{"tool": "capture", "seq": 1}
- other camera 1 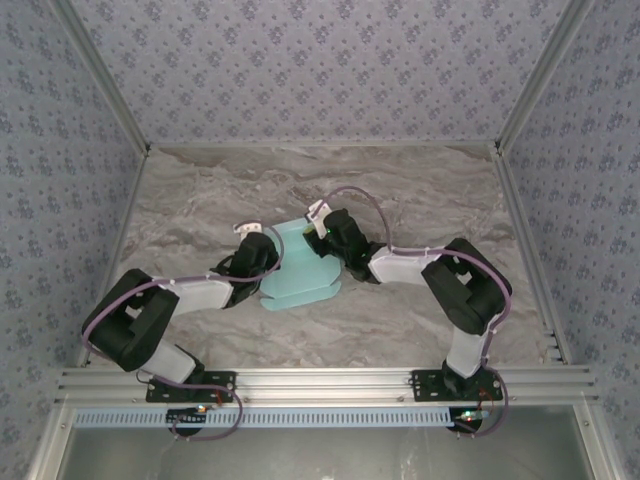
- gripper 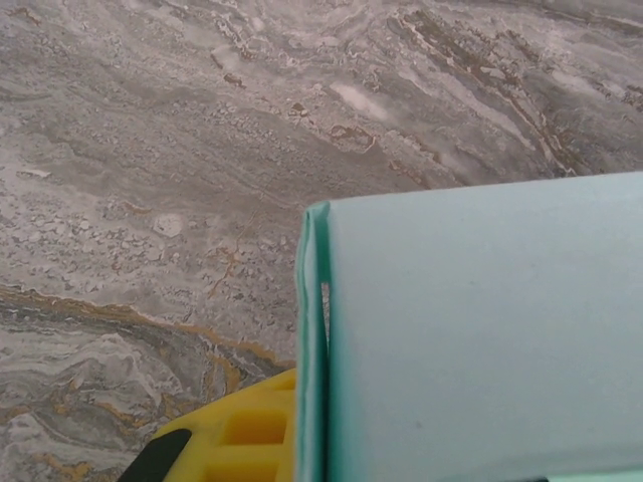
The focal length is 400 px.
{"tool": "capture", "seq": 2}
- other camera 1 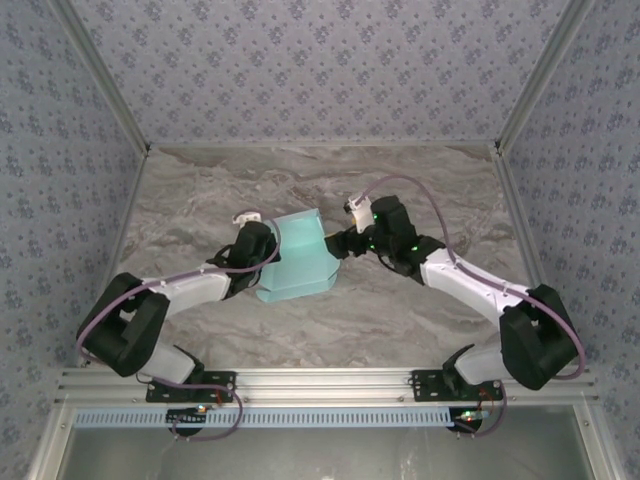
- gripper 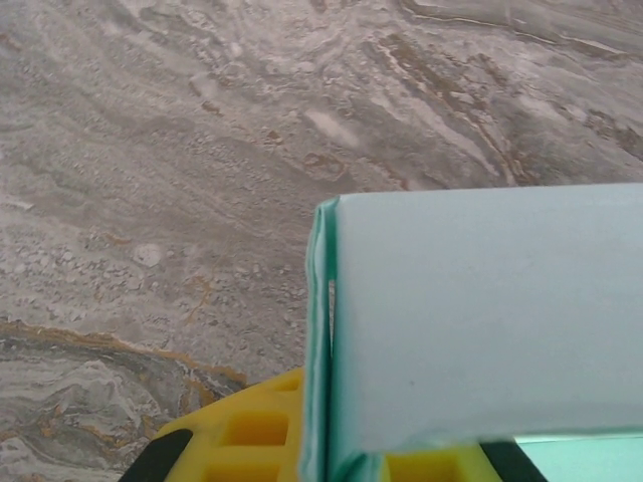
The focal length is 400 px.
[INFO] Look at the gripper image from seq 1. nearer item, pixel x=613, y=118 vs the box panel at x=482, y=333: box panel at x=482, y=333
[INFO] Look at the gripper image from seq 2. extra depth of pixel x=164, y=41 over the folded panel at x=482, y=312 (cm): 14.6
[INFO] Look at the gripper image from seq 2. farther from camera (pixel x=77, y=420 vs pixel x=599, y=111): pixel x=599, y=111
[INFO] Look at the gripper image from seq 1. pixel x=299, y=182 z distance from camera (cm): 17.4
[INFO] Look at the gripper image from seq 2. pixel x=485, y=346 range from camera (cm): 5.9
